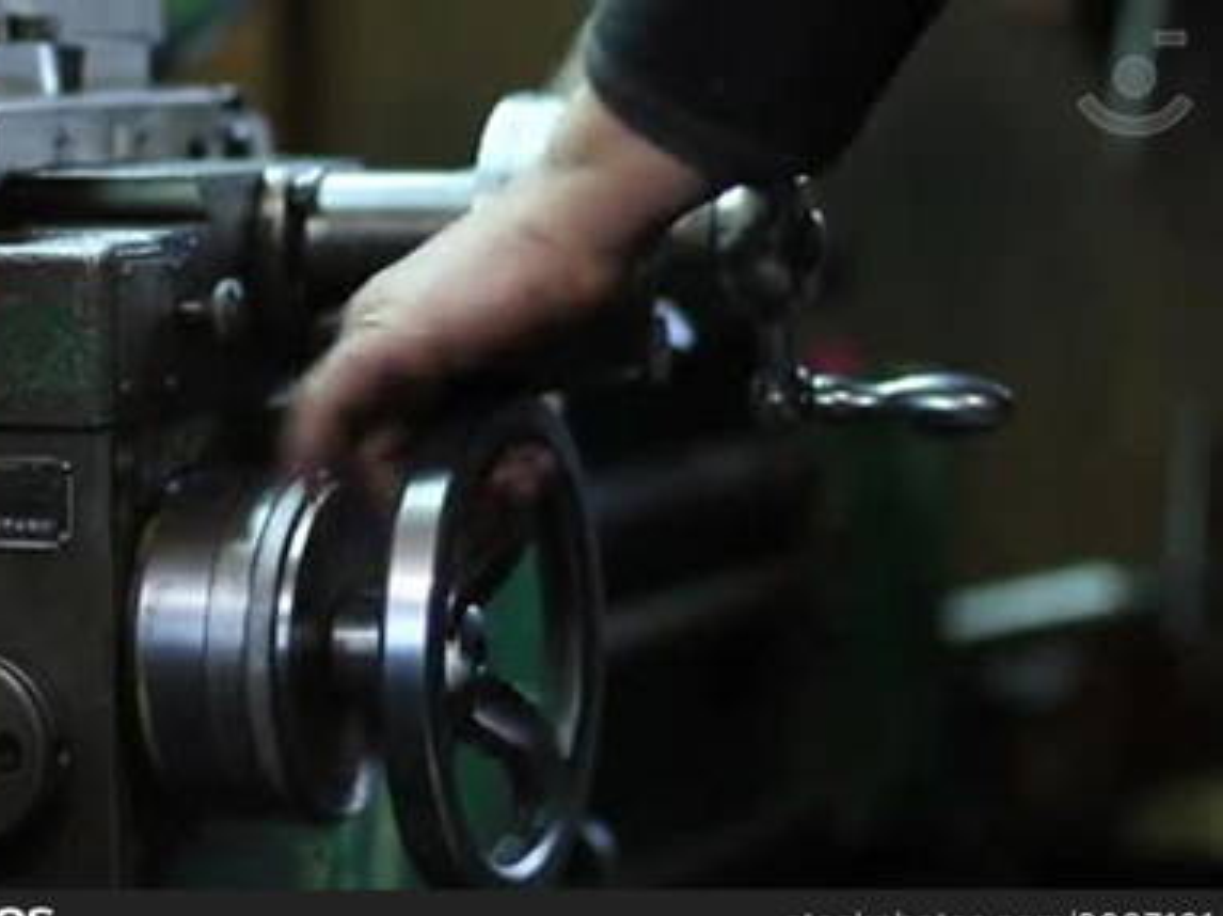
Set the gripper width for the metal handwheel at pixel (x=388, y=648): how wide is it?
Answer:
0.17m.
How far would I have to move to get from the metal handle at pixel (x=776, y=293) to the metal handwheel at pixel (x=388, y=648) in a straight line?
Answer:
0.23m.
